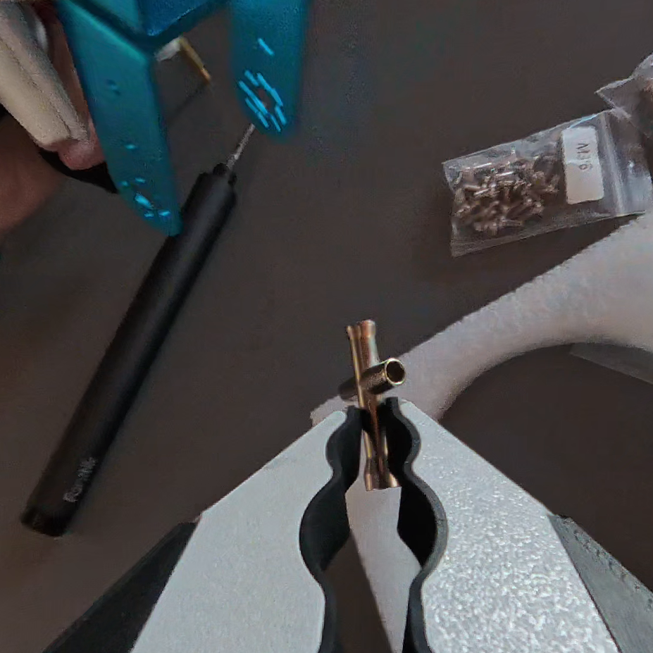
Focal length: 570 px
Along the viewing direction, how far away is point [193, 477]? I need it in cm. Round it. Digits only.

20

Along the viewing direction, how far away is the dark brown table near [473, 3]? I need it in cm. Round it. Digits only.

24

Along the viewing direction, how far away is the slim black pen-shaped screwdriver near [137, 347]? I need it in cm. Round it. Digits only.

23

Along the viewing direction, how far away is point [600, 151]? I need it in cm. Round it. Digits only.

18

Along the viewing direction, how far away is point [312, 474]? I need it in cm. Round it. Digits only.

10

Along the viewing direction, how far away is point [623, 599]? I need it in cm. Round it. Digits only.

7

